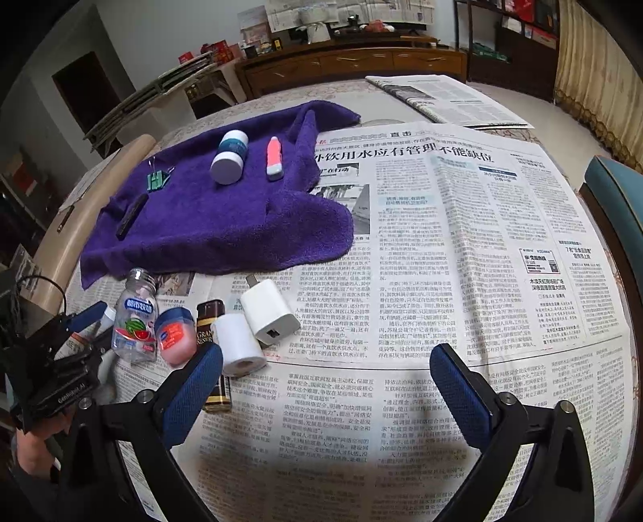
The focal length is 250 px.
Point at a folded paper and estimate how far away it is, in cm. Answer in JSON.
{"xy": [450, 100], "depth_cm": 28.8}
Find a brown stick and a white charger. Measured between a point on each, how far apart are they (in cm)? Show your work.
Brown stick: pixel (209, 310), depth ≈ 16.4 cm
White charger: pixel (269, 311), depth ≈ 13.6 cm
Gap across the image ≈ 5.3 cm
Depth gap = 16.4 − 13.6 = 2.8 cm
Straight-line distance = √(gap across the image² + depth gap²) = √(5.3² + 2.8²) = 6.0 cm
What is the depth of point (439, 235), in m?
0.17
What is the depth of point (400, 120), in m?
0.27
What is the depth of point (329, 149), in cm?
25.2
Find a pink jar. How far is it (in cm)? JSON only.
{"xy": [175, 335], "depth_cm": 14.7}
